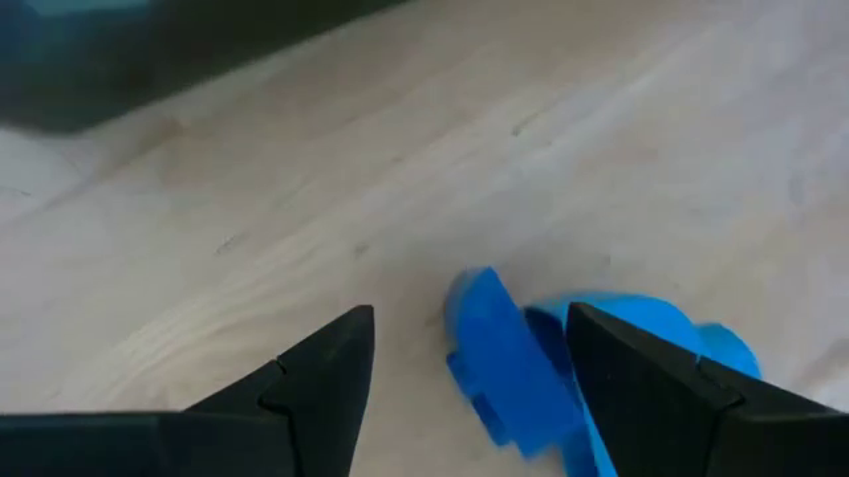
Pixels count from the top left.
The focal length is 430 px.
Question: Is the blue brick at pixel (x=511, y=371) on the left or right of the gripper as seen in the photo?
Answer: Right

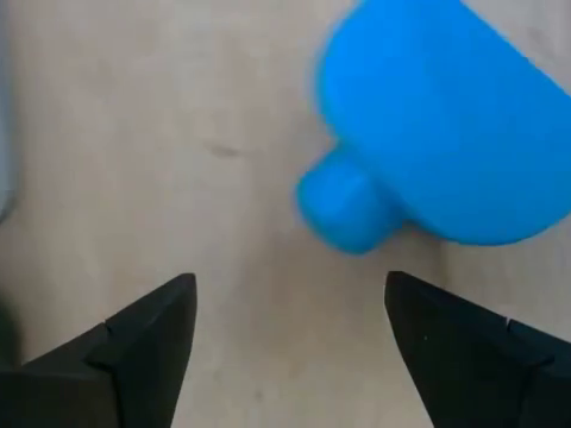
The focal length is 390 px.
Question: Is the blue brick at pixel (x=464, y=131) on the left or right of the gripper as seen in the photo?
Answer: Right

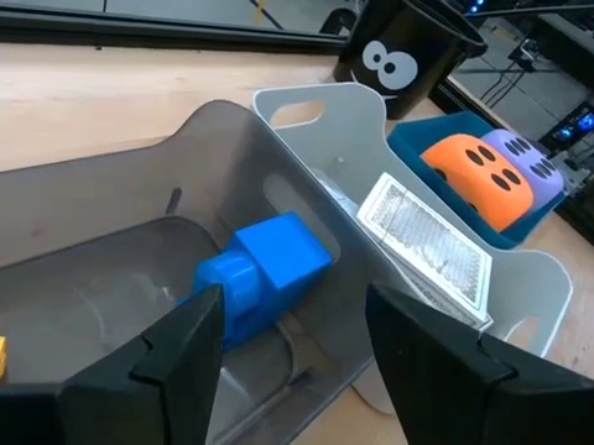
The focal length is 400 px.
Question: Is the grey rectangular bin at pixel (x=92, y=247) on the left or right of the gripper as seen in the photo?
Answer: Left

